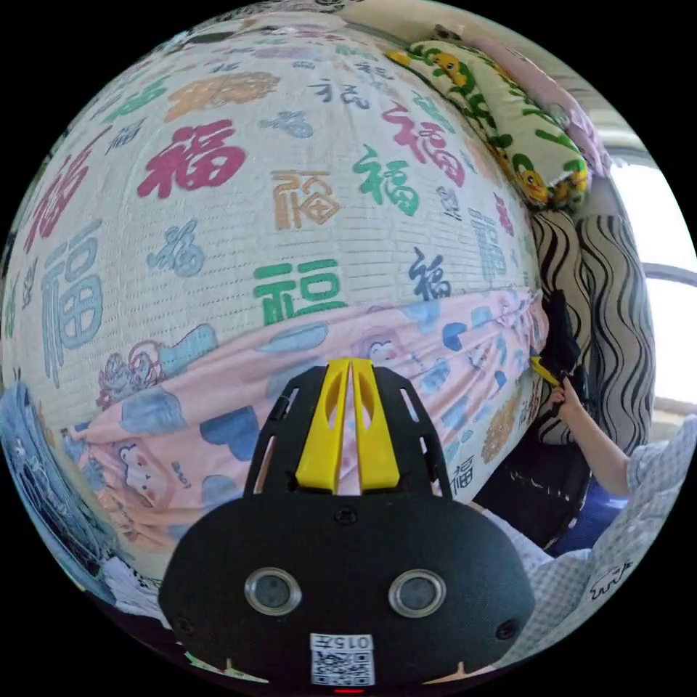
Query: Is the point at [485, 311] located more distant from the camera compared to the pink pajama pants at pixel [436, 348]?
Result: yes
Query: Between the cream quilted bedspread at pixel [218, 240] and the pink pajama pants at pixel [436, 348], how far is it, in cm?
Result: Somewhere around 34.7 cm.
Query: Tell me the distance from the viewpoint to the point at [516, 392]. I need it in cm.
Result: Estimated at 56.6 cm.
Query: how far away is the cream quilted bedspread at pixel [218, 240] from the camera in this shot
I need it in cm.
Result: That's 17.8 cm.
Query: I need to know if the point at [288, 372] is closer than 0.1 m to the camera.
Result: no
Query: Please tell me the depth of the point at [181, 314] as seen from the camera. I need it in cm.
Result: About 17.1 cm.
